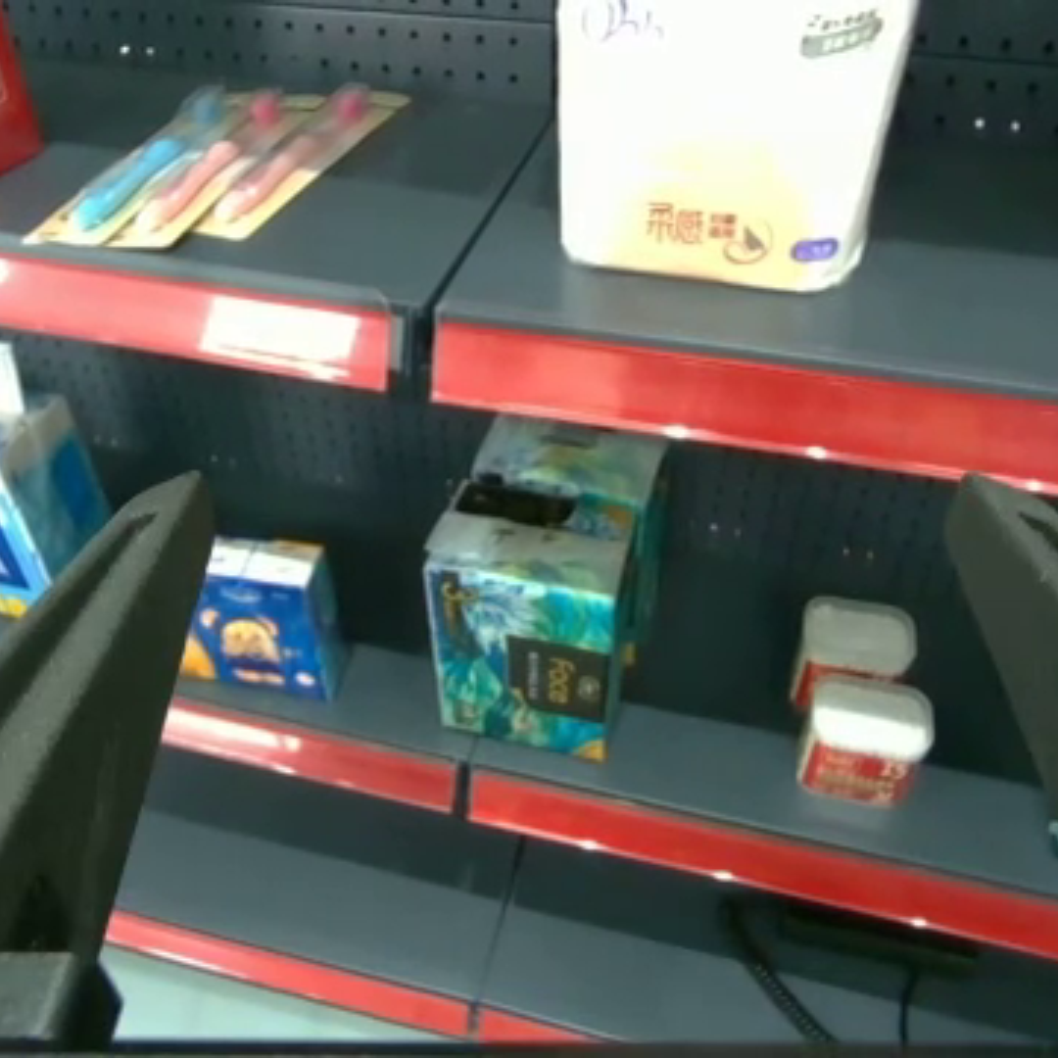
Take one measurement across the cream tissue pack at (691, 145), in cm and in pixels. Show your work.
Actual size ≈ 15.2 cm
Opposite edges: (562, 145), (883, 145)
Size in pixels = 883 - 562 = 321 px
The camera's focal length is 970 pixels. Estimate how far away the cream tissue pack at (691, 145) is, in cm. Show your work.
Depth = focal length × actual size / size in pixels = 970 × 15.2 / 321 = 45.9 cm
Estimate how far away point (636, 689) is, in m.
0.794
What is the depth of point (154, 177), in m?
0.562
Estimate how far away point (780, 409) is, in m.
0.455
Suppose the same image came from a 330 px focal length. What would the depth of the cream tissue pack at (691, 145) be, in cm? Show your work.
Depth = focal length × actual size / size in pixels = 330 × 15.2 / 321 = 15.6 cm
